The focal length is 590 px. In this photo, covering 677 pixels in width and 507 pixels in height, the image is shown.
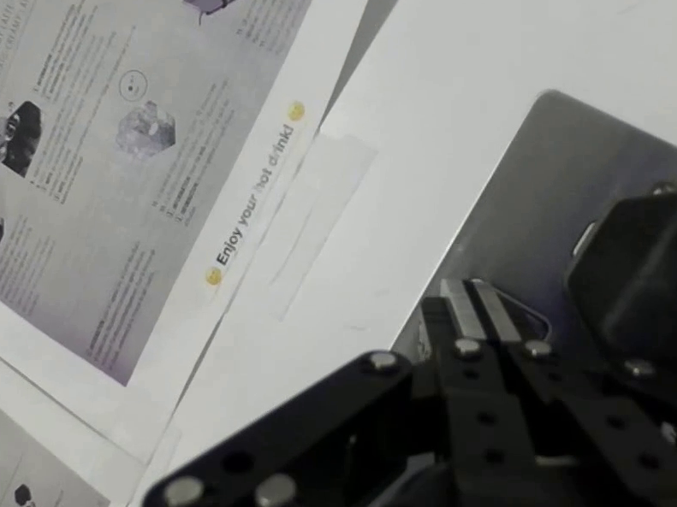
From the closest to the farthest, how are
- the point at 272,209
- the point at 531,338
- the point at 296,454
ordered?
the point at 296,454 < the point at 531,338 < the point at 272,209

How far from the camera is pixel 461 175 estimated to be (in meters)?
0.176

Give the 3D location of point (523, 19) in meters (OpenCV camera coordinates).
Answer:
(0.053, -0.068, 0.168)

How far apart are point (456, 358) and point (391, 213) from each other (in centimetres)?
7.3

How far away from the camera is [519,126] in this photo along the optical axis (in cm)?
17.0

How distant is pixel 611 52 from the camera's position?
0.531ft

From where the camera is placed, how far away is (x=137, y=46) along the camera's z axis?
0.676 feet

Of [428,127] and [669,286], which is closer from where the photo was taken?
[669,286]

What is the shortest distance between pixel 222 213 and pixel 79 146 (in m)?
0.064

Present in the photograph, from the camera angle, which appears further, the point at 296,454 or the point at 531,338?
the point at 531,338

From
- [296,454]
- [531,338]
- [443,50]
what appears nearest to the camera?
[296,454]

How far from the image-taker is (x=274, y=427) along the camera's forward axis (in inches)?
3.83

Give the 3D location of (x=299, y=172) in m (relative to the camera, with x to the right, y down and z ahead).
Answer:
(-0.013, -0.027, 0.192)

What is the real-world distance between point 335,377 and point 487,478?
0.040m

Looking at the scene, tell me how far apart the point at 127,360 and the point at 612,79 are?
0.607 feet

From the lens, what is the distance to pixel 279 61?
0.628 ft

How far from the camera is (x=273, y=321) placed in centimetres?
19.8

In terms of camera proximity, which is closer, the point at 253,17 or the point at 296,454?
the point at 296,454

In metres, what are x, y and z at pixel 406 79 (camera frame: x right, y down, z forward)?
(0.021, -0.054, 0.179)

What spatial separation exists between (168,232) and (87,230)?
0.034 metres

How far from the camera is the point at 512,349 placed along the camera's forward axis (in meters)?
0.126

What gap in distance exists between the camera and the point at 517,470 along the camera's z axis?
0.081 m

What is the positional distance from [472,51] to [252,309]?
108 millimetres
